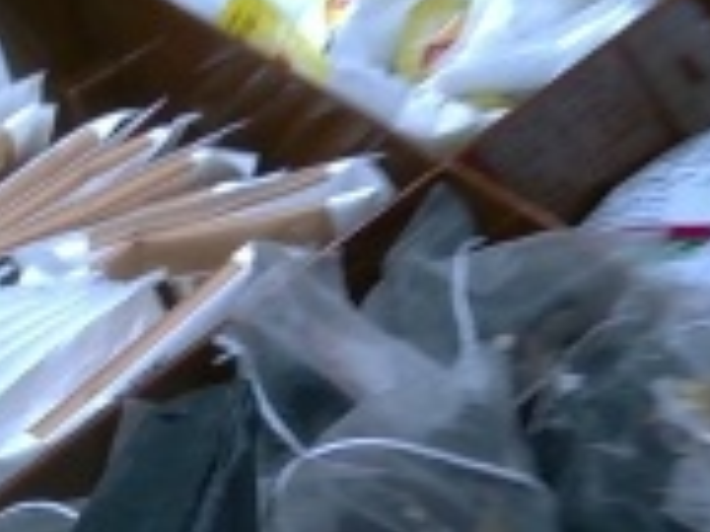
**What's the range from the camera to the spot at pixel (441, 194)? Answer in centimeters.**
Approx. 18.7 cm

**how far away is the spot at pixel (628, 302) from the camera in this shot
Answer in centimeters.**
Approx. 15.7 cm

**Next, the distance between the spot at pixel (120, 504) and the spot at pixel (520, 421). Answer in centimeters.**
Approx. 8.3 cm

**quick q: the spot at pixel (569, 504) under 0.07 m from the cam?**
No

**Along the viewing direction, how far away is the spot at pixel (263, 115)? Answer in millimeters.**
Approx. 220 mm

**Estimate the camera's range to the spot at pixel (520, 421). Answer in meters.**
Approx. 0.152 m

